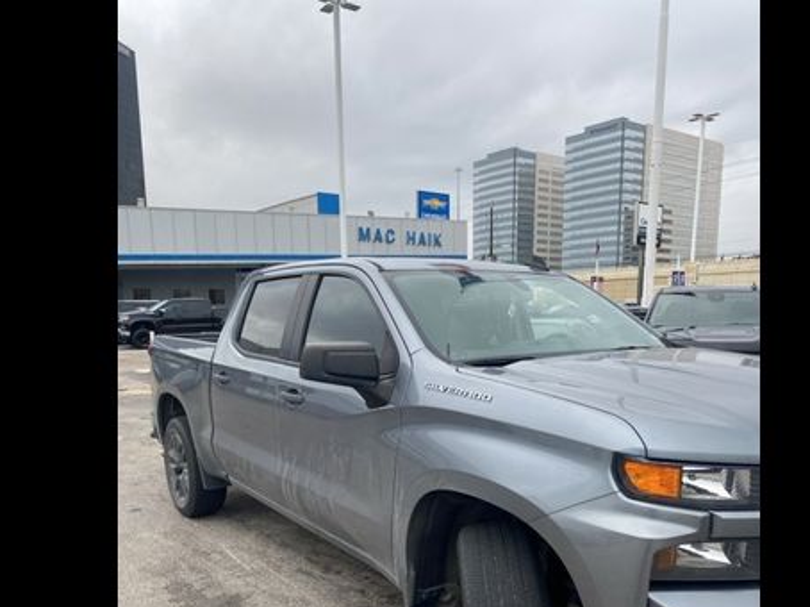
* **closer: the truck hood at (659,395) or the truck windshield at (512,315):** truck hood
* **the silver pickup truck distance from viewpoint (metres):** 3.07
